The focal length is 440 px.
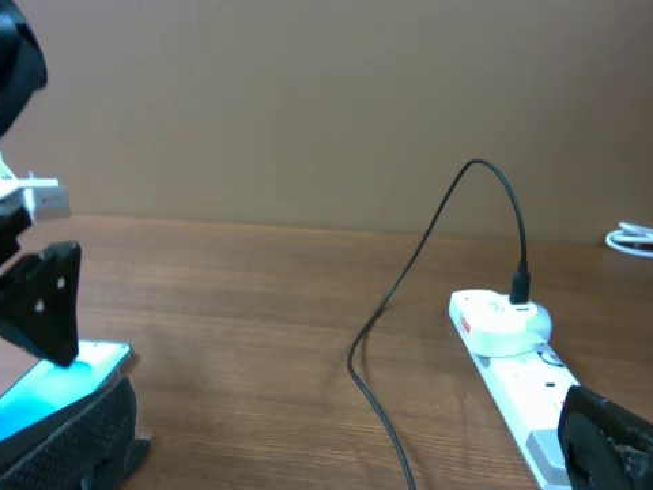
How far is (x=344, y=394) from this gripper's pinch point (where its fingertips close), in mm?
268

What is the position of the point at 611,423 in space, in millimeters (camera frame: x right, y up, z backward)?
(50, -32, -75)

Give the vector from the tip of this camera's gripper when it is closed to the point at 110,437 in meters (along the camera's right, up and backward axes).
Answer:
(-0.046, -0.003, 0.007)

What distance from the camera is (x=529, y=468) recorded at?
286 millimetres

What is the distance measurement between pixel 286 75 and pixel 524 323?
41.4 centimetres

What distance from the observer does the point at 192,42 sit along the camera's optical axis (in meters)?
0.562

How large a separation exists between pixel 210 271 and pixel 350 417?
271 mm

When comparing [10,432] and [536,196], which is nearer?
[10,432]

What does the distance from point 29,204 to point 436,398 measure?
32.4 centimetres

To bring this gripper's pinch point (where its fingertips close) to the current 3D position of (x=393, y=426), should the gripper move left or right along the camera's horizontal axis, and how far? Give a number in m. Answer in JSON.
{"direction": "right", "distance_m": 0.045}

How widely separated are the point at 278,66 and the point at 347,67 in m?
0.088

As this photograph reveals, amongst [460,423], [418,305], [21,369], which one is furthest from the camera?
[418,305]

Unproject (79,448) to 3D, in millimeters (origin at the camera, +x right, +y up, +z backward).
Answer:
(-43, -35, -78)

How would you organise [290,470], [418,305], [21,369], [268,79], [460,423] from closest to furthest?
1. [290,470]
2. [460,423]
3. [21,369]
4. [418,305]
5. [268,79]

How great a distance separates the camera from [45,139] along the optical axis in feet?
2.119

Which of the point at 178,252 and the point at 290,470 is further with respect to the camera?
the point at 178,252

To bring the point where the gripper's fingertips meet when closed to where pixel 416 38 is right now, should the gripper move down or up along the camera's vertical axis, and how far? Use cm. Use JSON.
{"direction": "up", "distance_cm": 28.5}

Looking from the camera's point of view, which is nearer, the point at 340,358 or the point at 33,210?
the point at 33,210

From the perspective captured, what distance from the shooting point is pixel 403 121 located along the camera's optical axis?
573 mm

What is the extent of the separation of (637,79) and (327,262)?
441 millimetres

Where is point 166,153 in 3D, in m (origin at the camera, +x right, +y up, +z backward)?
(-0.225, 0.130, -0.633)

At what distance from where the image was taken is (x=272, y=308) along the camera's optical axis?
1.511 feet

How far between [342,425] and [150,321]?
0.736 ft

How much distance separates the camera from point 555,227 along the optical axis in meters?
0.611

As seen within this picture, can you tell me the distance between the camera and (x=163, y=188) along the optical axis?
2.155ft

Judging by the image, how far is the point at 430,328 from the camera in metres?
0.428

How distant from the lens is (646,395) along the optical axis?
1.132ft
